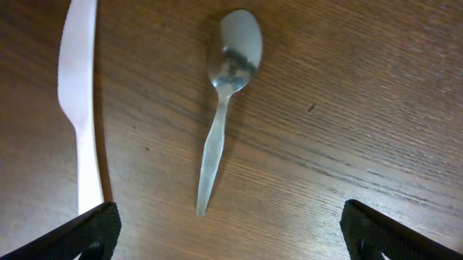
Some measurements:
Input: From the viewpoint of someone looking back toward the camera, is the utensil at pixel column 77, row 40 right of the spoon at pixel column 235, row 47? Answer in JSON.
Output: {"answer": "yes"}
Input: False or true: from the camera, it is false that the utensil at pixel column 77, row 40 is left of the spoon at pixel column 235, row 47? Answer in JSON.
Output: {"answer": "false"}
